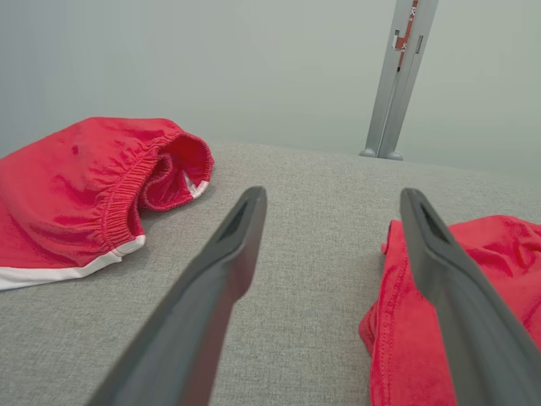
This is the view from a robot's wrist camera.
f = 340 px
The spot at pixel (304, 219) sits 0.323m from the camera.
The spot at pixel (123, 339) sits 0.230m from the camera.
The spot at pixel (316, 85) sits 0.693m from the camera.
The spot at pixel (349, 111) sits 0.717m from the camera.
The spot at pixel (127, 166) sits 0.295m from the camera.
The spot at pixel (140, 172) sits 0.293m from the camera.
